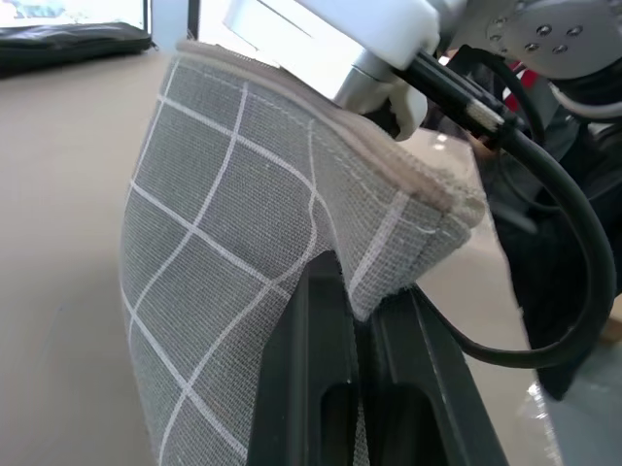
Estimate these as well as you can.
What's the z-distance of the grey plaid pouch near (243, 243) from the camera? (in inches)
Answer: Approximately 4.4 in.
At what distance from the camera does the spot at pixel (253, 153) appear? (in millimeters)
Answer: Depth: 114 mm.
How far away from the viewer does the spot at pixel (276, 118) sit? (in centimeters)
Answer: About 10.8 cm from the camera.
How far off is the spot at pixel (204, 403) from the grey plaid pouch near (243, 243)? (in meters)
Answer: Approximately 0.043 m.
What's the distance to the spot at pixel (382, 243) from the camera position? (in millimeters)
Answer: About 66 mm.
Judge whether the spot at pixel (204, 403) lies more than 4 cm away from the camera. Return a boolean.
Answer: true
